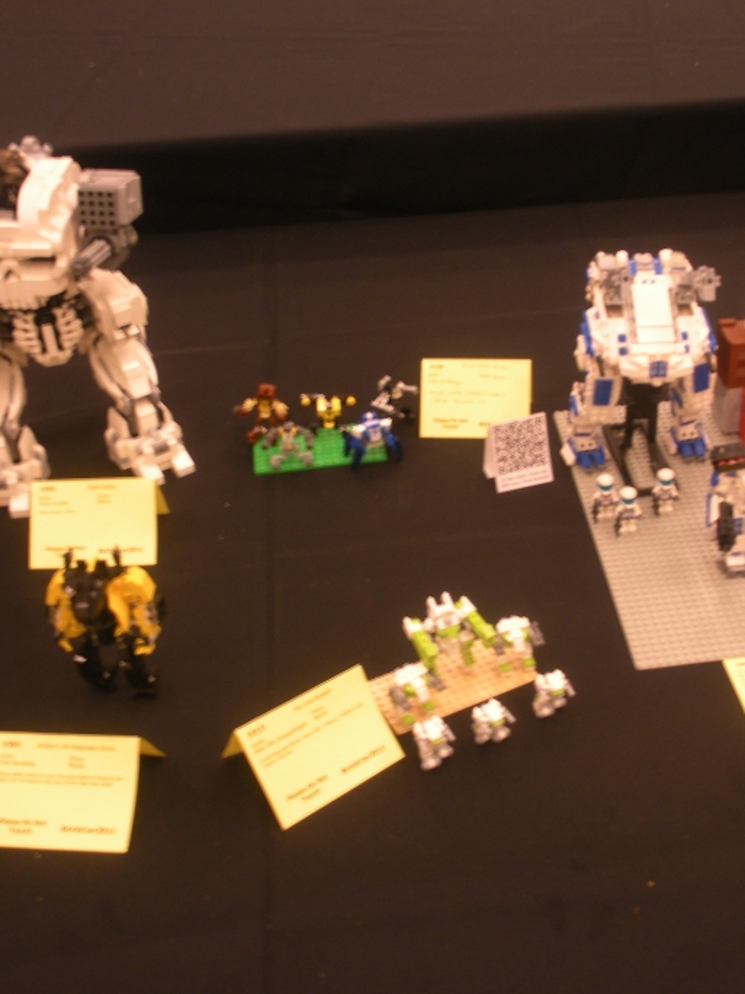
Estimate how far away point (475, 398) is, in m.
1.366
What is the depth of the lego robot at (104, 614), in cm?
108.6
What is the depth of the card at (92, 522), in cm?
123.8
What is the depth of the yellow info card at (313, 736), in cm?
102.7
